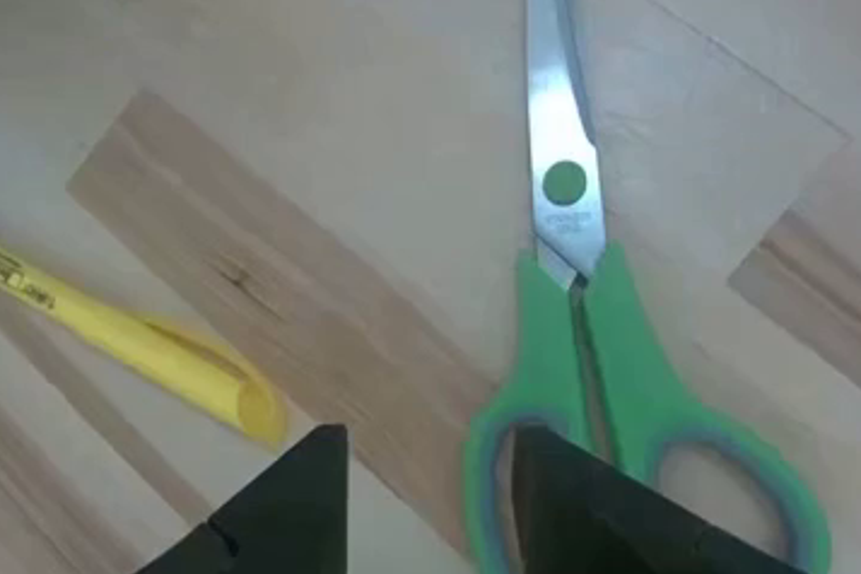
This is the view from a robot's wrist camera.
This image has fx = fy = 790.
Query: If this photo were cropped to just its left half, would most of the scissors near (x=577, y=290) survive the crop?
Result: no
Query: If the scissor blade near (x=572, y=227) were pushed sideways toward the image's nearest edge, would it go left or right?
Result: right
